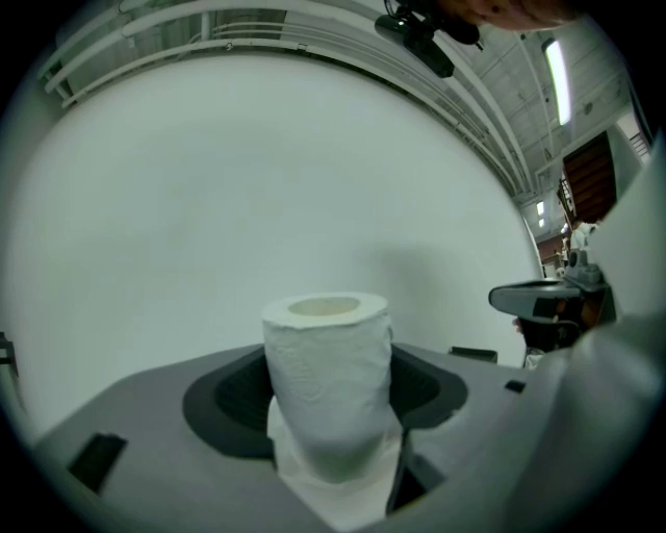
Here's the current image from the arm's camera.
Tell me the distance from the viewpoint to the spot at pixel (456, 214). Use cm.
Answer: 38.7
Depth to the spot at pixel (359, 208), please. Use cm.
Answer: 24.7
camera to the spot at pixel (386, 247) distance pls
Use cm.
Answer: 24.5
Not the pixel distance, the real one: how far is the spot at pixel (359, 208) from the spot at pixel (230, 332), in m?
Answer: 0.248
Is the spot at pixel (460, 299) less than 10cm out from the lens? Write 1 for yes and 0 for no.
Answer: 0
